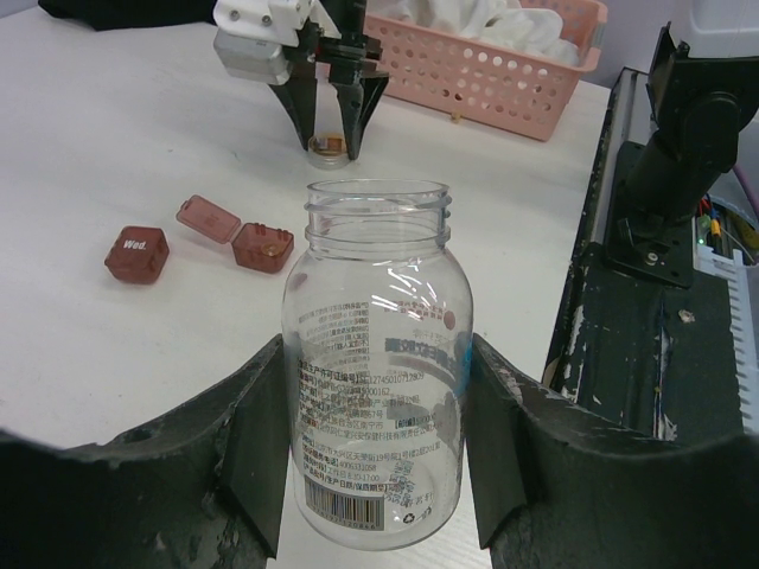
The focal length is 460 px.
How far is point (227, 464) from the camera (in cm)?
7.8
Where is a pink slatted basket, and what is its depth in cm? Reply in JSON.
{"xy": [474, 65], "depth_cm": 45.3}
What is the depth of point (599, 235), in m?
0.397
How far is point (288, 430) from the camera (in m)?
0.125
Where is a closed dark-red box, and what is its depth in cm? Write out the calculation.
Pixel: (136, 254)
Endpoints: (124, 283), (152, 227)
Apparent size = √((152 - 124)² + (283 - 227)²) = 63 px
Physical size ≈ 4.2 cm
Distance from the camera = focal length × physical size / apparent size = 460 × 4.2 / 63 = 30.7 cm
